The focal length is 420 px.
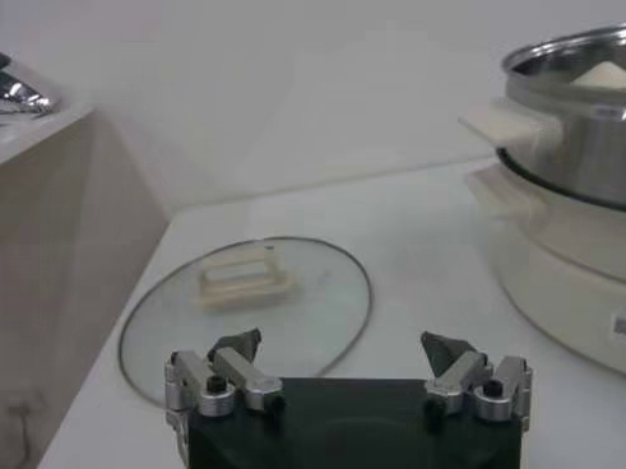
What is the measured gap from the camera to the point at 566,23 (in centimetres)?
60.6

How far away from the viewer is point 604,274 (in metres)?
0.289

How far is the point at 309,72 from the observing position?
63.5cm

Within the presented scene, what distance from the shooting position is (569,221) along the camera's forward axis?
29.0cm

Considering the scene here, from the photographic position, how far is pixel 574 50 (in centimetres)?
38.6

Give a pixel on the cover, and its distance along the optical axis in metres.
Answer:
(249, 306), 0.476 metres

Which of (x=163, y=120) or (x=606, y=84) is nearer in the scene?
(x=606, y=84)

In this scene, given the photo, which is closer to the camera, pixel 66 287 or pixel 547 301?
pixel 547 301

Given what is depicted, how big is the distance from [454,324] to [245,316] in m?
0.220

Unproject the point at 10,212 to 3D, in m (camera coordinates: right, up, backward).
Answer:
(-0.524, 0.039, -0.739)

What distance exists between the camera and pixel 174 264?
58.5 cm

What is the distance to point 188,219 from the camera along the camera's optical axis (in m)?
0.705

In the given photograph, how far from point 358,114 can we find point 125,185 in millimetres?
411

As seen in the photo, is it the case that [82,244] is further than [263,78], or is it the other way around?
[82,244]

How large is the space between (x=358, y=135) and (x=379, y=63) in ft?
0.379

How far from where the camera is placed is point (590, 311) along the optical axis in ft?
1.004

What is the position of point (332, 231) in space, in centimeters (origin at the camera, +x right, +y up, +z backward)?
(2.7, 0.4, -59.0)

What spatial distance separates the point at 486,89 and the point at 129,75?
549 millimetres
